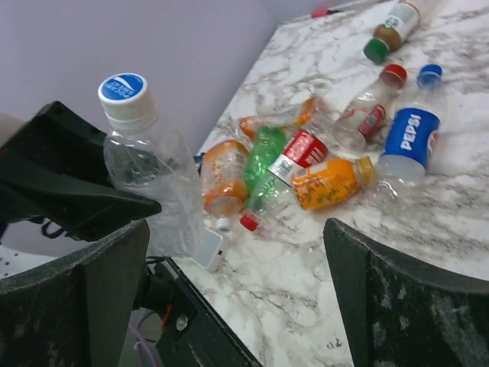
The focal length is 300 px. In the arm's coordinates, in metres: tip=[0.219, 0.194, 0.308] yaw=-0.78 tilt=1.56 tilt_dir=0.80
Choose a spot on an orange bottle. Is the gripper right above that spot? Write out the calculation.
Orange bottle: at (225, 191)
Spot straight below the gripper: (411, 335)
Gap right in the picture ~ -0.225 m
Gap up in the picture ~ 0.270 m
Picture right, in the arm's axes = (cos(yaw), sin(yaw)) = (cos(-0.78), sin(-0.78)) = (0.711, -0.703)
Picture up, in the arm's axes = (-sin(yaw), cos(yaw)) = (0.703, 0.711)
Move = gap right * picture right + gap up * picture up = -0.225 * (0.711, -0.703) + 0.270 * (0.703, 0.711) = (0.030, 0.350) m
Goal = tip + move = (0.219, 0.194) + (0.030, 0.350) = (0.249, 0.544) m
Distance to move = sqrt(0.030**2 + 0.350**2) = 0.351 m
Lined up (within 0.02 m)? 0.351 >= 0.02, so no
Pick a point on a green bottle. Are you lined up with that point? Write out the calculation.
Green bottle: at (270, 139)
Spot straight below the gripper: (411, 335)
Gap right in the picture ~ -0.120 m
Gap up in the picture ~ 0.346 m
Picture right, in the arm's axes = (cos(yaw), sin(yaw)) = (cos(-0.78), sin(-0.78)) = (0.711, -0.703)
Picture up, in the arm's axes = (-sin(yaw), cos(yaw)) = (0.703, 0.711)
Move = gap right * picture right + gap up * picture up = -0.120 * (0.711, -0.703) + 0.346 * (0.703, 0.711) = (0.158, 0.330) m
Goal = tip + move = (0.219, 0.194) + (0.158, 0.330) = (0.377, 0.524) m
Distance to move = sqrt(0.158**2 + 0.330**2) = 0.366 m
Lined up (within 0.02 m)? 0.366 >= 0.02, so no
